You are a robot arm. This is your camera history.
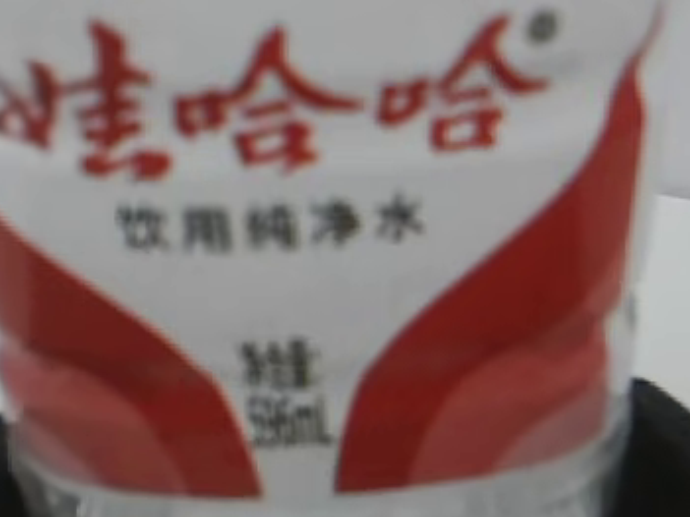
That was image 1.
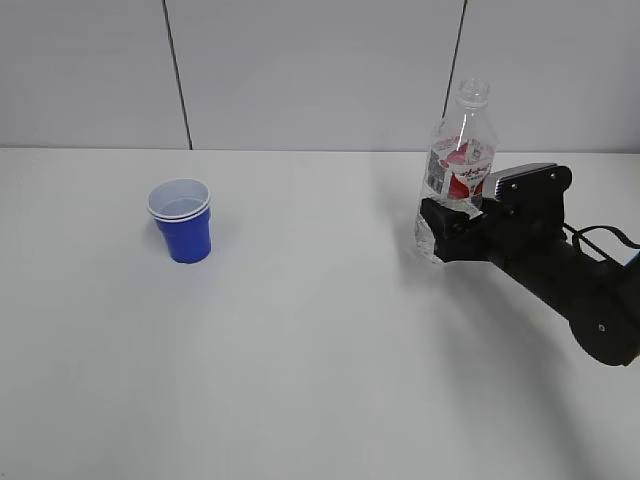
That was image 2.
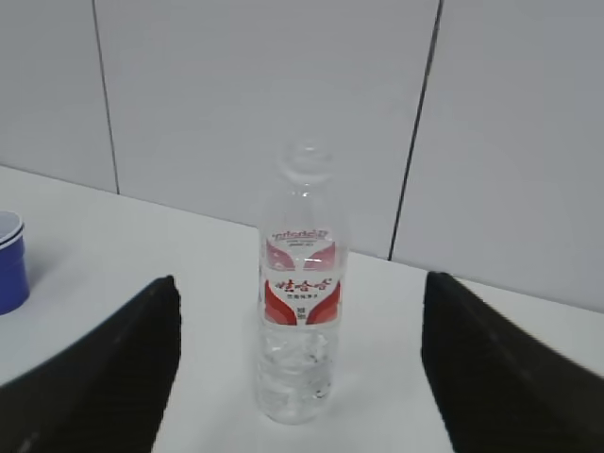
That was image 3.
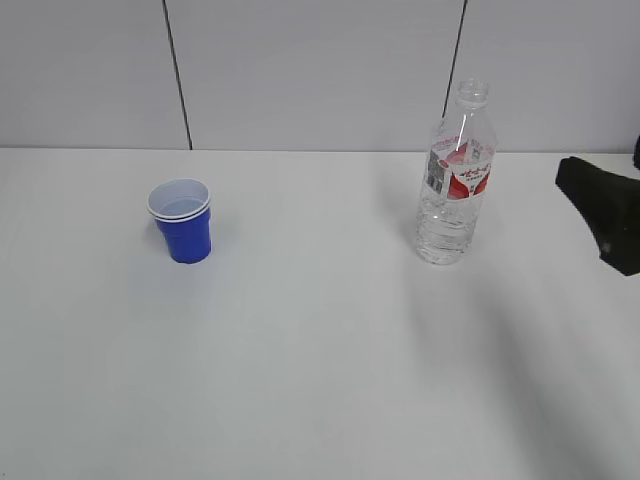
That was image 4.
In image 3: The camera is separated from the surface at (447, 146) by 19.0 inches.
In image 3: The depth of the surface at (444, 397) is 4.1 inches.
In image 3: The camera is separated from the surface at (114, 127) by 24.8 inches.
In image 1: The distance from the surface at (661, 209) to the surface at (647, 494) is 9.3 inches.
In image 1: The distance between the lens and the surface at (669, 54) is 11.8 inches.
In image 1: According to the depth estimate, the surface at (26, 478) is 3.9 inches from the camera.
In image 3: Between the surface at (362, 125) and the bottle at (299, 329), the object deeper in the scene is the surface at (362, 125).
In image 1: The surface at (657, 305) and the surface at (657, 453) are 7.5 inches apart.
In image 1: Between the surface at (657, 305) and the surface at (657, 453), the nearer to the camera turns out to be the surface at (657, 453).
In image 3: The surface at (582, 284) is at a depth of 19.9 inches.
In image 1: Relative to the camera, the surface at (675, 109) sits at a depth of 12.2 inches.
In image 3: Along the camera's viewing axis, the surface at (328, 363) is 13.7 inches out.
